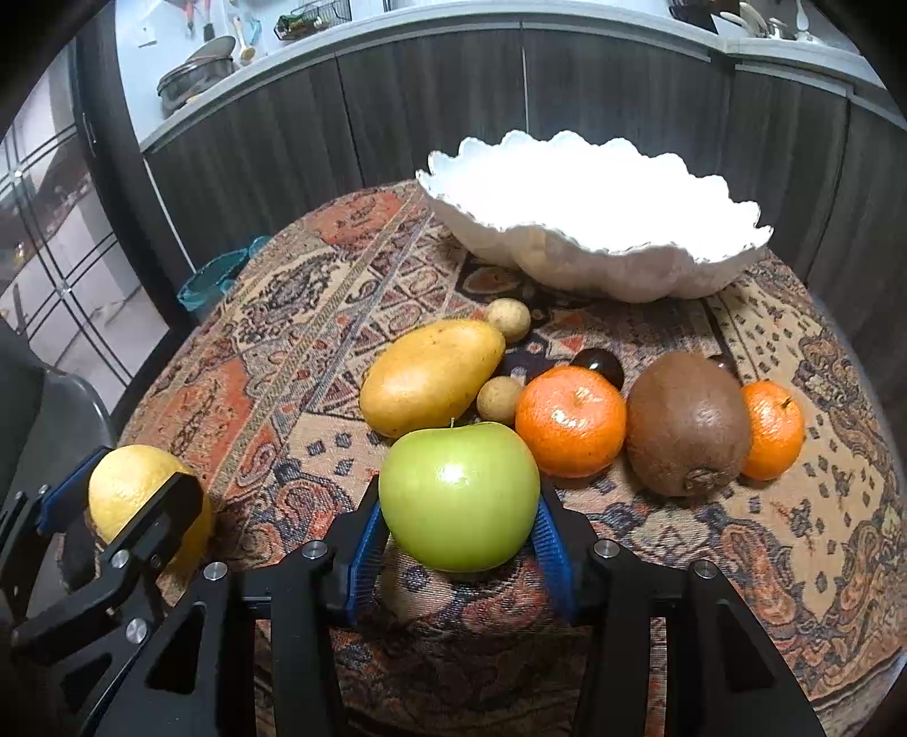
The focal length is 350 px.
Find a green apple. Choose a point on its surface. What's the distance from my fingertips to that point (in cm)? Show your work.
Where the fingertips would meet: pixel (461, 486), depth ≈ 12.9 cm
Green apple: pixel (458, 492), depth ≈ 8.8 cm
Ahead = object depth − fingertip depth = 8.8 − 12.9 = -4.1 cm
Right of the fingertips ≈ -0.1 cm
Down from the fingertips ≈ -1.0 cm
Distance = √(ahead² + right² + down²) = √((-4.1)² + (-0.1)² + (-1.0)²) = 4.2 cm
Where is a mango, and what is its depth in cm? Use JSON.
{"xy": [423, 382], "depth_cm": 14.2}
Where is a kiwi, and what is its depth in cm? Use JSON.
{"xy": [687, 418], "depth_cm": 10.4}
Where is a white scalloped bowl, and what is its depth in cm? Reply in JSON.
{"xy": [622, 223], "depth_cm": 27.5}
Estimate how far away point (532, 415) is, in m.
0.127
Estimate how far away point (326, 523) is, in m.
0.135
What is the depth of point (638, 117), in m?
0.487
